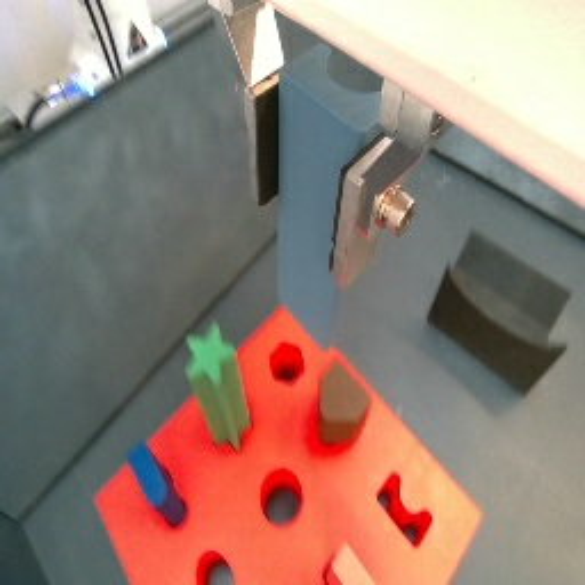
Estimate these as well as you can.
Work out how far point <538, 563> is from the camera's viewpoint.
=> 32 centimetres from the camera.
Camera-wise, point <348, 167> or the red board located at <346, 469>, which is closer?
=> I'd say point <348, 167>.
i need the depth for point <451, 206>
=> Somewhere near 52 centimetres.
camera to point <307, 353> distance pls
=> Estimated at 36 centimetres.
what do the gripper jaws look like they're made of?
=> metal with dark pads
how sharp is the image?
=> a bit soft and low-res
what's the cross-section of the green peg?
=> It's star-shaped.
